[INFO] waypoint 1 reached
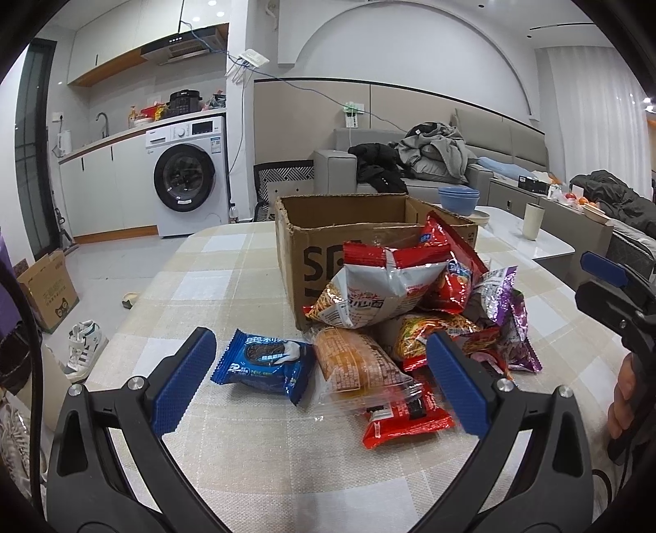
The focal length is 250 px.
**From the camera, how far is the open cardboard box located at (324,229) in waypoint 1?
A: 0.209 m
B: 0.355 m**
A: 0.209 m

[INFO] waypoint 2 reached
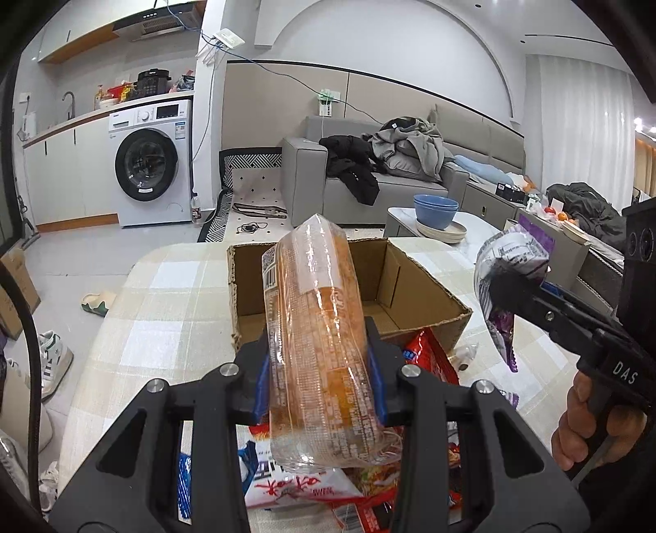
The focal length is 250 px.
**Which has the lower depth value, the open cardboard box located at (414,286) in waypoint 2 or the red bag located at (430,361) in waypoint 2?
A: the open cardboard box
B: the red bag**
B: the red bag

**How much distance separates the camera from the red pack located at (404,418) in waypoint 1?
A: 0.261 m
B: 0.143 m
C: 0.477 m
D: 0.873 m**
B: 0.143 m

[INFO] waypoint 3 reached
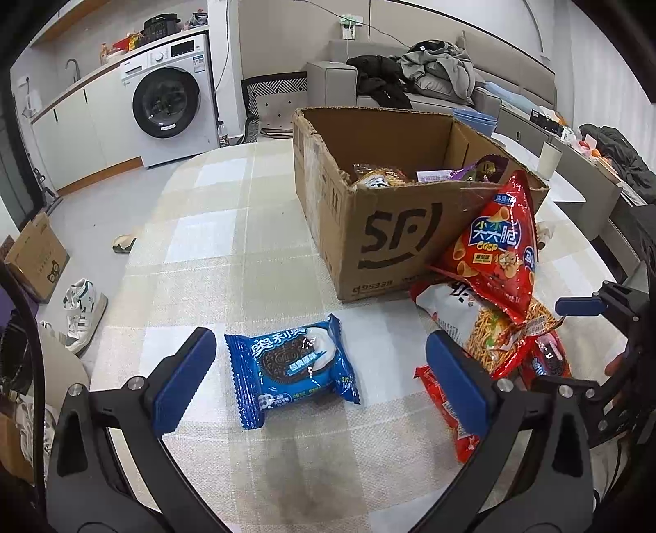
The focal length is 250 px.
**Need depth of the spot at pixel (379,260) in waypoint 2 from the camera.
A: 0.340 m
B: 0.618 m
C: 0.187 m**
A: 0.340 m

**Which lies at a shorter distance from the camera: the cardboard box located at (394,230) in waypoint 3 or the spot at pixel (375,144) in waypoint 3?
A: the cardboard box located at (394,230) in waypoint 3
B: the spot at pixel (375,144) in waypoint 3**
A: the cardboard box located at (394,230) in waypoint 3

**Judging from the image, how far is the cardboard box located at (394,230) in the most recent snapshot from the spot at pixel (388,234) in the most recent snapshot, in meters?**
0.004 m

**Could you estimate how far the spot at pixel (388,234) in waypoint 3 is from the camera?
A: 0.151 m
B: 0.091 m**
A: 0.151 m

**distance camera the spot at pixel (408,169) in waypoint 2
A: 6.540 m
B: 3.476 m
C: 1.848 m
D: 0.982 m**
C: 1.848 m

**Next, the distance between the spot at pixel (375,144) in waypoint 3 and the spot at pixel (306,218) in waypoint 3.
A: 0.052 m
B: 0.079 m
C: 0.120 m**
C: 0.120 m

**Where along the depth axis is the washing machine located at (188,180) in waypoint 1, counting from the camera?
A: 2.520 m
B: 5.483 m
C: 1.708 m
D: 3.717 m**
C: 1.708 m

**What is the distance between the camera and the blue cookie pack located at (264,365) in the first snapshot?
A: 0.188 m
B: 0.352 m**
A: 0.188 m

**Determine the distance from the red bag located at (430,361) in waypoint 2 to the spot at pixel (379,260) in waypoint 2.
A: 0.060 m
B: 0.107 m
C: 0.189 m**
C: 0.189 m

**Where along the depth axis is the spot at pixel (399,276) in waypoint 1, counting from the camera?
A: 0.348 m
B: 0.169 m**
B: 0.169 m

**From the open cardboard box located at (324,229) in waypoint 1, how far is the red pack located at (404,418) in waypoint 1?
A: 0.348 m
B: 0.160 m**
B: 0.160 m

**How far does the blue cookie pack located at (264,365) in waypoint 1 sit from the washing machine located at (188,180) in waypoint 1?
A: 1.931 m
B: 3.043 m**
A: 1.931 m

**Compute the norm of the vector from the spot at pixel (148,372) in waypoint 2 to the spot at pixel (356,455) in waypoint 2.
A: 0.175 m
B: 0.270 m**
B: 0.270 m

